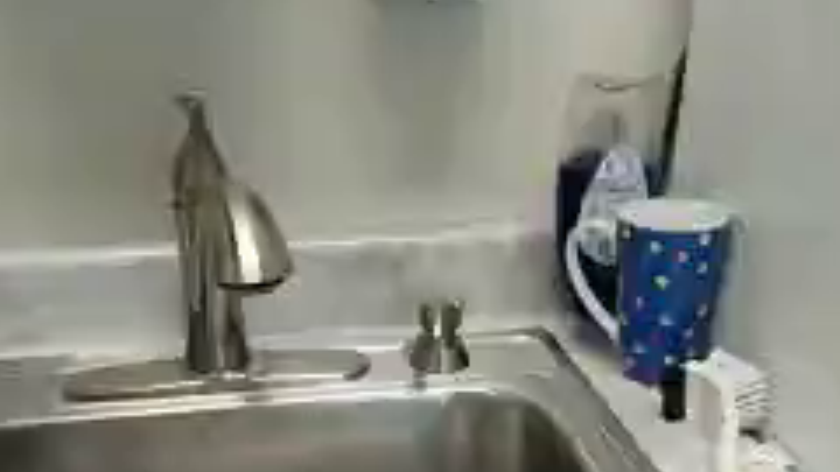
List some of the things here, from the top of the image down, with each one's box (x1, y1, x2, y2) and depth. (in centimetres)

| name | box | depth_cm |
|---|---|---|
| metal faucet | [63, 94, 368, 402] | 48.4 |
| blue polka dot mug | [574, 199, 738, 385] | 65.4 |
| white scrub brush | [686, 350, 774, 444] | 61.3 |

